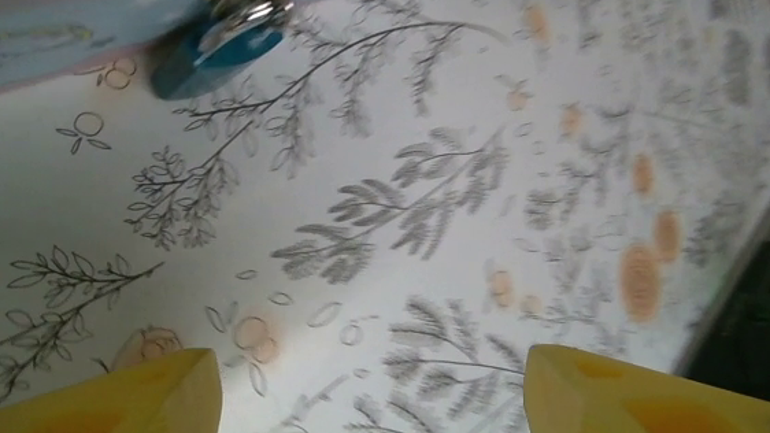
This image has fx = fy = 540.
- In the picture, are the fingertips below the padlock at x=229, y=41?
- Yes.
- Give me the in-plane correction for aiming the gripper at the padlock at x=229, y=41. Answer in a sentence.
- To face the padlock at x=229, y=41 head-on, the hand should translate 2.9 cm to the left and 4.9 cm up.
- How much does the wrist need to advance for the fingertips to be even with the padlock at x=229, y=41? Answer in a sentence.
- The forward distance from the fingertips along the tool axis to the padlock at x=229, y=41 is 4.0 cm.
